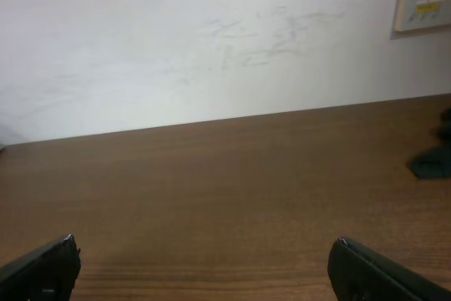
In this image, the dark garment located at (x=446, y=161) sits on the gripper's right.
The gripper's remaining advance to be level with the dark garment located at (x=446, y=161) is 26 cm.
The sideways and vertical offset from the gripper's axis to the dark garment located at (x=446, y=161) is 33 cm to the right and 10 cm down.
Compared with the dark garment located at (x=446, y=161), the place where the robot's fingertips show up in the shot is lower.
